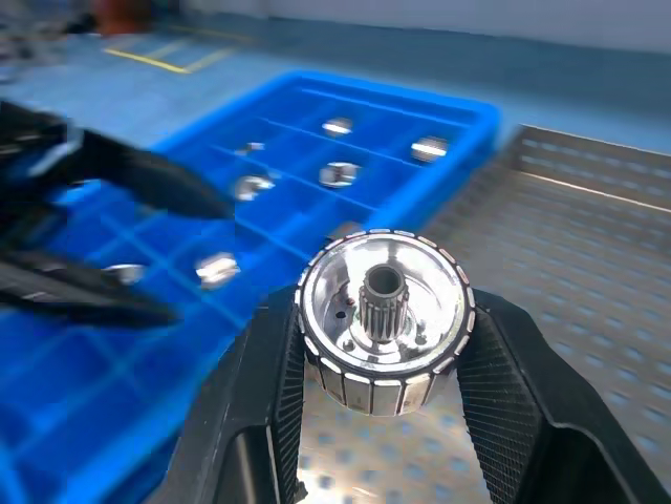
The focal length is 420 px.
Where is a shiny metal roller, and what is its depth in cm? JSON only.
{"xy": [383, 316], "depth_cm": 7.9}
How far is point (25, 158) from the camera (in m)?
0.17
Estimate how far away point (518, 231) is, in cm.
31.4
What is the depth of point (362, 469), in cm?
20.9
